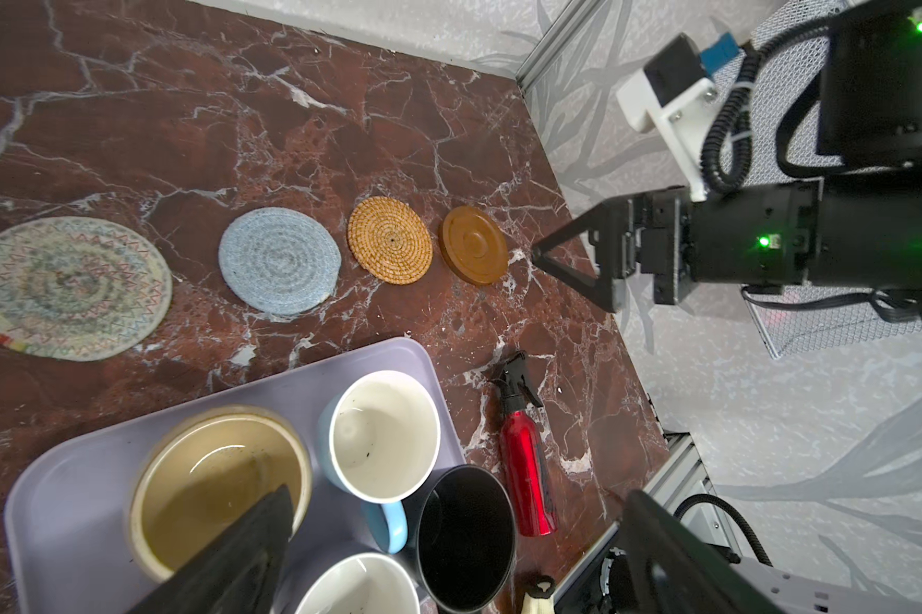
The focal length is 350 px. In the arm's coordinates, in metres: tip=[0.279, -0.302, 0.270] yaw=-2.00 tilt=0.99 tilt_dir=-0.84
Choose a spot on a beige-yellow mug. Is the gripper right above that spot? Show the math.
Beige-yellow mug: pixel (232, 452)
Where the gripper would land: (312, 492)
Offset right in the picture ~ -0.048 m
Offset up in the picture ~ 0.025 m
Picture right, in the arm's axes = (cos(yaw), sin(yaw)) = (cos(-2.00), sin(-2.00)) = (-0.416, -0.909)
Picture up, in the arm's axes = (-sin(yaw), cos(yaw)) = (0.909, -0.416)
Move = offset right * picture right + offset up * picture up = -0.048 * (-0.416, -0.909) + 0.025 * (0.909, -0.416) = (0.043, 0.033) m
Goal = tip + move = (0.279, -0.302) + (0.043, 0.033) = (0.322, -0.269) m
Length of the move = sqrt(0.043**2 + 0.033**2) = 0.054 m
Lined up (within 0.02 m)? 0.054 >= 0.02, so no
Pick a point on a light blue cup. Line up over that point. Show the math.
Light blue cup: pixel (378, 424)
Where the gripper would land: (312, 492)
Offset right in the picture ~ 0.068 m
Offset up in the picture ~ 0.051 m
Picture right, in the arm's axes = (cos(yaw), sin(yaw)) = (cos(-2.00), sin(-2.00)) = (-0.416, -0.909)
Picture up, in the arm's axes = (-sin(yaw), cos(yaw)) = (0.909, -0.416)
Move = offset right * picture right + offset up * picture up = 0.068 * (-0.416, -0.909) + 0.051 * (0.909, -0.416) = (0.018, -0.083) m
Goal = tip + move = (0.279, -0.302) + (0.018, -0.083) = (0.297, -0.385) m
Length of the move = sqrt(0.018**2 + (-0.083)**2) = 0.085 m
Lined up before moving (within 0.02 m)? 0.085 >= 0.02, so no
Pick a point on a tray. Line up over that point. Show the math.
Tray: pixel (79, 576)
Where the gripper would land: (312, 492)
Offset right in the picture ~ -0.117 m
Offset up in the picture ~ -0.045 m
Picture right, in the arm's axes = (cos(yaw), sin(yaw)) = (cos(-2.00), sin(-2.00)) = (-0.416, -0.909)
Picture up, in the arm's axes = (-sin(yaw), cos(yaw)) = (0.909, -0.416)
Move = offset right * picture right + offset up * picture up = -0.117 * (-0.416, -0.909) + (-0.045) * (0.909, -0.416) = (0.008, 0.125) m
Goal = tip + move = (0.279, -0.302) + (0.008, 0.125) = (0.287, -0.177) m
Length of the move = sqrt(0.008**2 + 0.125**2) = 0.125 m
Lined up before moving (within 0.02 m)? 0.125 >= 0.02, so no
